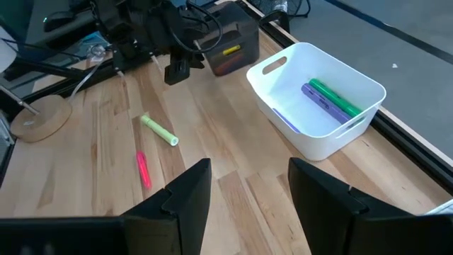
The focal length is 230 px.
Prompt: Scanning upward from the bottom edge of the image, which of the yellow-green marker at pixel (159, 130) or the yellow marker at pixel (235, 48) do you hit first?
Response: the yellow-green marker

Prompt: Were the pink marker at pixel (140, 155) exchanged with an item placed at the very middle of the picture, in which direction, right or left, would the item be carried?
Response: left

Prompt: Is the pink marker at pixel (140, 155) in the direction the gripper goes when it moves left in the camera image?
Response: yes

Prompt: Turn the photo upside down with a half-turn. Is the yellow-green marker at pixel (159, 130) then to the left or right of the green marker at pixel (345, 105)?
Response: right

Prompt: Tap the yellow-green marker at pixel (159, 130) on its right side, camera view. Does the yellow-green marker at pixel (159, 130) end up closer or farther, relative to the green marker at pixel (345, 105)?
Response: farther

